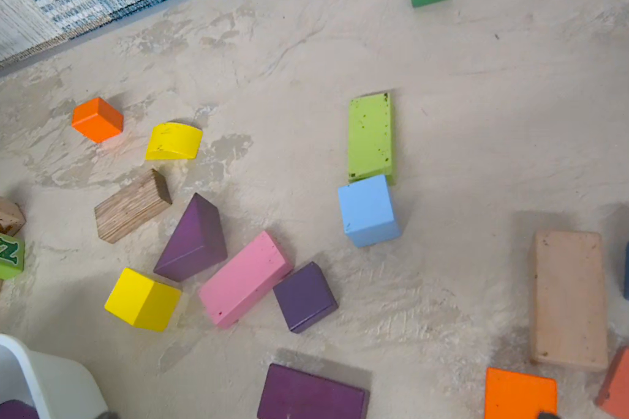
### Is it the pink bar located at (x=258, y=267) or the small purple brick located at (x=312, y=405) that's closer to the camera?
small purple brick

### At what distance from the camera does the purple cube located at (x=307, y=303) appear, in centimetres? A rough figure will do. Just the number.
26

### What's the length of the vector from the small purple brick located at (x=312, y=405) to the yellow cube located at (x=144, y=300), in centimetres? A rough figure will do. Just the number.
13

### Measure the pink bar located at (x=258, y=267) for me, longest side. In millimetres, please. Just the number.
62

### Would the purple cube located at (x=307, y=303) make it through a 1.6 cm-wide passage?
no

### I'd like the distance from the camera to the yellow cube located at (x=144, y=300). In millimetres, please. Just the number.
276

